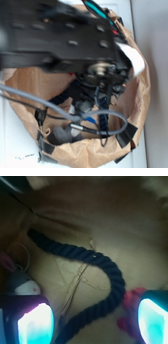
Question: Is the point at column 137, row 237 more than 400 millimeters from where the picture was taken? Answer yes or no.
Answer: No

Question: What's the z-distance of the point at column 90, row 334 from the camera?
Answer: 142 millimeters from the camera.

Question: Given 320 millimeters, is the point at column 95, row 230 nearer the camera than that? Answer yes or no.
Answer: Yes

Question: How far is it from the point at column 79, row 299 over to the point at column 66, row 229?
Answer: Close to 95 millimeters.

Question: Estimate the distance from the camera to the point at column 79, row 299.
Answer: About 148 millimeters from the camera.

Question: Which of the point at column 66, row 229 and the point at column 17, row 267 is at the greater distance from the camera?
Answer: The point at column 66, row 229.

Question: What distance is there between the point at column 73, row 321 and the point at column 95, row 230?
Answer: 118 millimeters or so.

Question: Tell me how far into the scene the point at column 73, row 321 sits, measured from the camera.
Answer: Depth: 138 millimeters.

